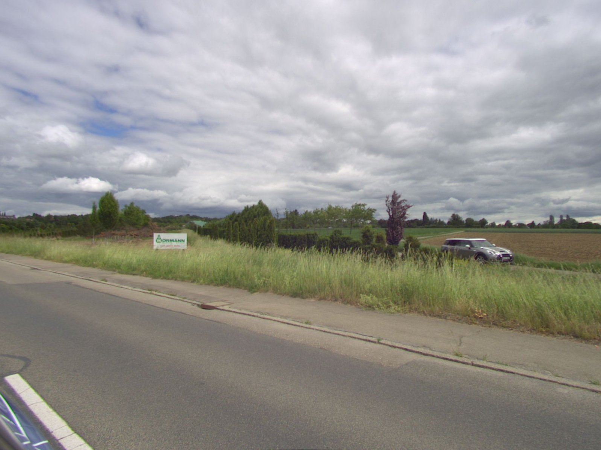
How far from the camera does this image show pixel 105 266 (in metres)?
16.1

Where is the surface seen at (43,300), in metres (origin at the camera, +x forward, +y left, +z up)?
(8.51, 5.74, -1.65)

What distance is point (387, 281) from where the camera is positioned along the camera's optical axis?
7.64 metres

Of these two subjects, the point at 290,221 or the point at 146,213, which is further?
the point at 146,213

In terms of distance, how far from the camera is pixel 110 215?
35.7m

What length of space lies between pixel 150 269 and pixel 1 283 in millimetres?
4204

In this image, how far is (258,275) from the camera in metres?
9.96

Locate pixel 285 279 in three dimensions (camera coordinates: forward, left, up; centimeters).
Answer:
(957, 37, -135)

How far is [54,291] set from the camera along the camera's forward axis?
400 inches

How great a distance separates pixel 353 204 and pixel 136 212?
35.6 metres

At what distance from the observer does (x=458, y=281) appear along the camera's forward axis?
760cm

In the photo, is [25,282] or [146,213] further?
[146,213]

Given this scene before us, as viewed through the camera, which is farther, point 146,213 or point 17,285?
point 146,213

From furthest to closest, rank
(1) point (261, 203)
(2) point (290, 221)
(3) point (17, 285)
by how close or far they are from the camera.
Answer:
1. (1) point (261, 203)
2. (2) point (290, 221)
3. (3) point (17, 285)

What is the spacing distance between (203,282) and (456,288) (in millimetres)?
6916

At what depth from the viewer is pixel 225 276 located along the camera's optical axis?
422 inches

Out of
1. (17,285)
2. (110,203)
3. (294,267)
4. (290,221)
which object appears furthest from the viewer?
(290,221)

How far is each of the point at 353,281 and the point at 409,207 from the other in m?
16.9

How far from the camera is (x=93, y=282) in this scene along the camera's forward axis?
12168 mm

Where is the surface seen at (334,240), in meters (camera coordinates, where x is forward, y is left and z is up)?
(22.01, -2.02, -0.91)

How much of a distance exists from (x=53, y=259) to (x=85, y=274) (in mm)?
9278

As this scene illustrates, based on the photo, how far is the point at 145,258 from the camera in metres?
15.1

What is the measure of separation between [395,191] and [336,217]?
30.4 feet
